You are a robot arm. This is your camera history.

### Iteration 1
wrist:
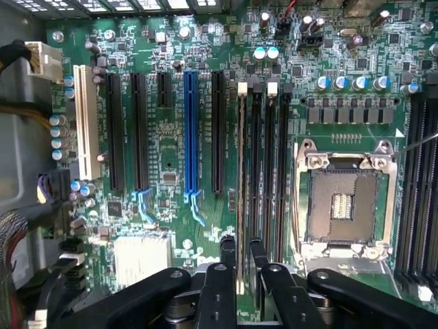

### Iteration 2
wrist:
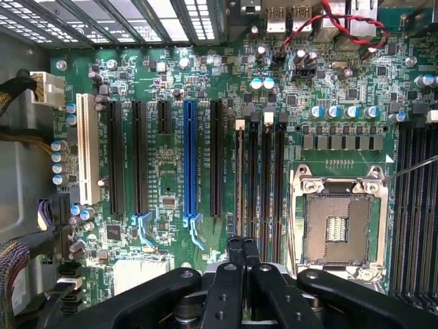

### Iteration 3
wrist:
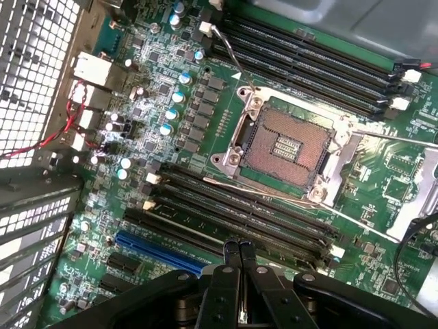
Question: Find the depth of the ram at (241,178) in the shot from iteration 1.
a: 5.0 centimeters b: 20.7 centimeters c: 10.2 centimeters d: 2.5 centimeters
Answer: b

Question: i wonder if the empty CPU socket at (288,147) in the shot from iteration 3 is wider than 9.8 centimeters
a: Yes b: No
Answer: b

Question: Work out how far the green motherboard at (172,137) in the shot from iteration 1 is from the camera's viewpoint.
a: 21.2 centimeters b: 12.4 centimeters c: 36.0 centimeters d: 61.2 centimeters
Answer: a

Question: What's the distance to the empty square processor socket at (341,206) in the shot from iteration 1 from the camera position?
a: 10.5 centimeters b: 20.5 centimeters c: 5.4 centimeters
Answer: b

